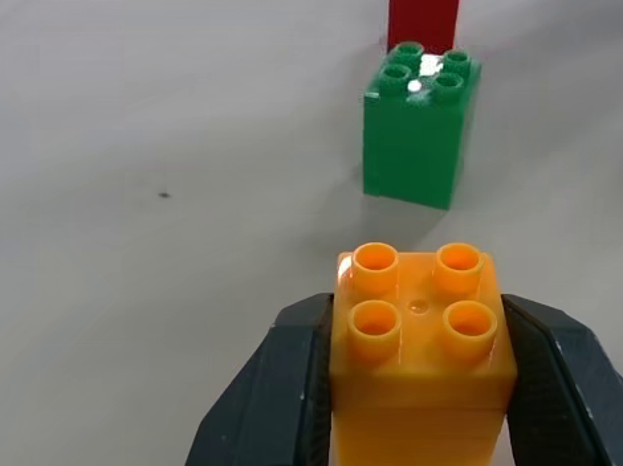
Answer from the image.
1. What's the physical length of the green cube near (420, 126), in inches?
1.8
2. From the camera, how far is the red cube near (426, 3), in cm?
21.0
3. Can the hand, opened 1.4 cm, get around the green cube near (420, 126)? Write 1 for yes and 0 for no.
0
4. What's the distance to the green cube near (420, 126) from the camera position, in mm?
156
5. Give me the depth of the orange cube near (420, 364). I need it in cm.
8.4
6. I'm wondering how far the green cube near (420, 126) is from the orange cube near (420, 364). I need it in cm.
9.4
